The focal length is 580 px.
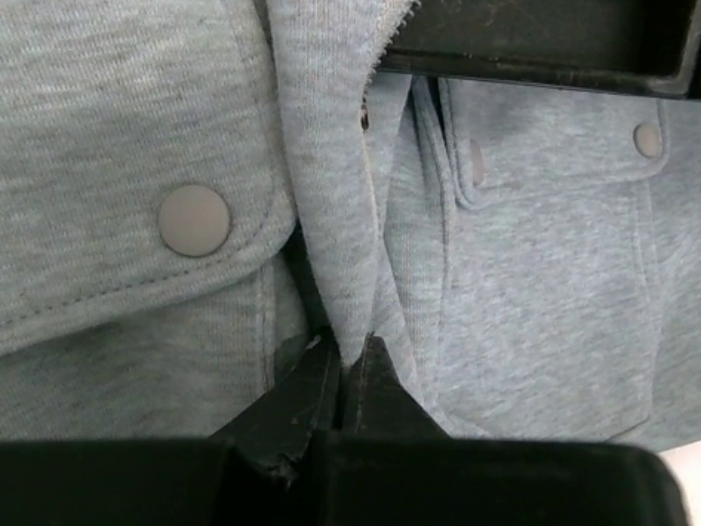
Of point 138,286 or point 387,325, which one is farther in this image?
point 387,325

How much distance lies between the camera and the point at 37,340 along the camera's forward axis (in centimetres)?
12.0

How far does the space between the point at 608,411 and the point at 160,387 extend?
18.6 centimetres

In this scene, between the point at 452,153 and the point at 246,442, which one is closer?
the point at 246,442

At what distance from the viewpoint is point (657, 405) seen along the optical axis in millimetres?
267

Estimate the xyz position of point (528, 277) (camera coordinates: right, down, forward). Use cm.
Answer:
(6.3, 0.5, 20.4)

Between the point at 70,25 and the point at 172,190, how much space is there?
0.037 m

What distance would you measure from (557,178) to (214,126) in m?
0.127

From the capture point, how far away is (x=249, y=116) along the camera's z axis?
0.133 meters

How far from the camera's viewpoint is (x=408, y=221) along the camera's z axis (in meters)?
0.177

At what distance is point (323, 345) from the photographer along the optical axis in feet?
0.425

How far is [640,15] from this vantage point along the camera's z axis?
0.393 ft

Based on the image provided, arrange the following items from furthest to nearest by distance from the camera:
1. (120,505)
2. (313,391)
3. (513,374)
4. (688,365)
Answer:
(688,365) > (513,374) > (313,391) > (120,505)

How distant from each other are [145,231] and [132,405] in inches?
1.60

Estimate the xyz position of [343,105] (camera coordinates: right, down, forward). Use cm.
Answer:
(-0.2, -3.5, 13.3)

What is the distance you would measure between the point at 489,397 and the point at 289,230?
10.4cm

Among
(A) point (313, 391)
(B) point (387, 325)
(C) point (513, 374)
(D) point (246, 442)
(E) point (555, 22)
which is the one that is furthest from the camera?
(C) point (513, 374)

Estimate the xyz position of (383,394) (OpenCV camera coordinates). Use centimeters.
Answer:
(0.6, 2.2, 9.8)

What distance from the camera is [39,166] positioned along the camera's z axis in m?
0.118

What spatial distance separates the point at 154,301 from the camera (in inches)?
5.08

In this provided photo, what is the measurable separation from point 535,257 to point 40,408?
0.157 metres

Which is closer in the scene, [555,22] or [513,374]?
[555,22]

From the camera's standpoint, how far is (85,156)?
0.121 m
